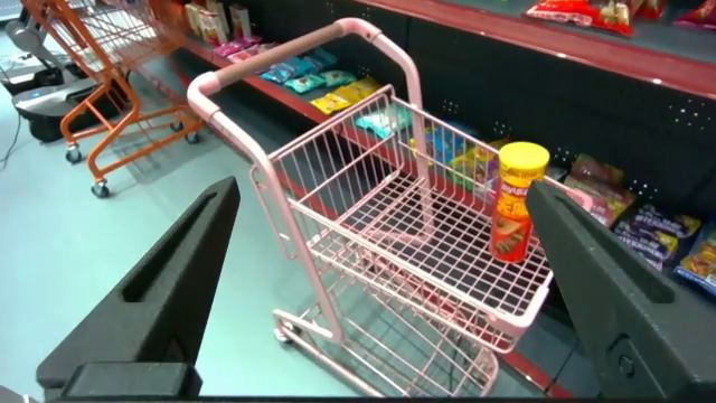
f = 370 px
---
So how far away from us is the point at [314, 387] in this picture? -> 109.3 cm.
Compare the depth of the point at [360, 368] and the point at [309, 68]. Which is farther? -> The point at [309, 68].
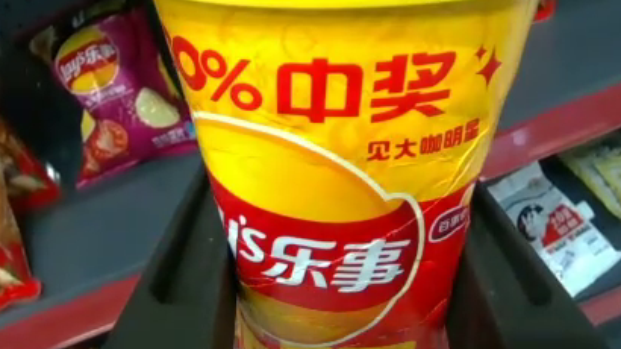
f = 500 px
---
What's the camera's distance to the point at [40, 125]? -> 67.8 cm.
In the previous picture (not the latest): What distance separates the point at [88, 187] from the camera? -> 185.5 cm.
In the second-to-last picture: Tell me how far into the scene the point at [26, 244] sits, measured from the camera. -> 159.8 cm.
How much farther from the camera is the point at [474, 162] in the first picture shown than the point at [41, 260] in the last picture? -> 44.9 cm.
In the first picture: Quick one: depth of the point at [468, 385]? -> 101.9 cm.
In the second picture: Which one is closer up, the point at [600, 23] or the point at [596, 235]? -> The point at [600, 23].
